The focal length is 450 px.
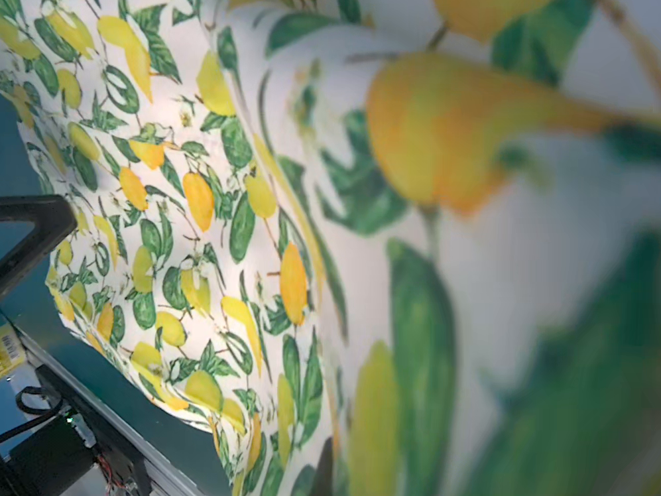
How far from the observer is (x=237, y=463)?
0.721ft

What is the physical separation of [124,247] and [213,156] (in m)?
0.10

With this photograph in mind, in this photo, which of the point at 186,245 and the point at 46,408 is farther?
the point at 46,408

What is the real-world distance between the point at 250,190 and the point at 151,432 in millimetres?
303

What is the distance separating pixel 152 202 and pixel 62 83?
64mm

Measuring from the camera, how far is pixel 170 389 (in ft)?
0.80

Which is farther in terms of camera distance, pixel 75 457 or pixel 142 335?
pixel 75 457

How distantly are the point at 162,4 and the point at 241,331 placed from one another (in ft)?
0.39

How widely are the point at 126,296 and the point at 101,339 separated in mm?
45

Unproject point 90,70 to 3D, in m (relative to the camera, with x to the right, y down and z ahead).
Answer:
(-0.097, -0.068, 0.180)

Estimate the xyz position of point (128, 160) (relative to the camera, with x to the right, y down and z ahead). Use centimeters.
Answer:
(-9.0, -3.7, 20.0)

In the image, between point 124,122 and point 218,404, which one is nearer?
point 124,122

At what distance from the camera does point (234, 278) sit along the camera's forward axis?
187mm

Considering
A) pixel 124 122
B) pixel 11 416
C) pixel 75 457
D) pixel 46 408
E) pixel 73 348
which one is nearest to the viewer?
pixel 124 122

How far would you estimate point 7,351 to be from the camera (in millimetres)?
567

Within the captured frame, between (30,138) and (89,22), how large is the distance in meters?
0.14

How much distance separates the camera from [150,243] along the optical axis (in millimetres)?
219

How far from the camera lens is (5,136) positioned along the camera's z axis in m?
0.33

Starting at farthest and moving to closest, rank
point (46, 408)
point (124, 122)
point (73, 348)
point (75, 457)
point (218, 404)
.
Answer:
point (46, 408) → point (75, 457) → point (73, 348) → point (218, 404) → point (124, 122)

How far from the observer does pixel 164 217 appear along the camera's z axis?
204 mm

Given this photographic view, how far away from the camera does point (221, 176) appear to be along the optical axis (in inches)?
6.64

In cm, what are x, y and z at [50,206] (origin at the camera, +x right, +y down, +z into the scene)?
(-13.0, -1.9, 20.9)

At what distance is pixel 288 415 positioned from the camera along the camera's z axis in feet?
0.51
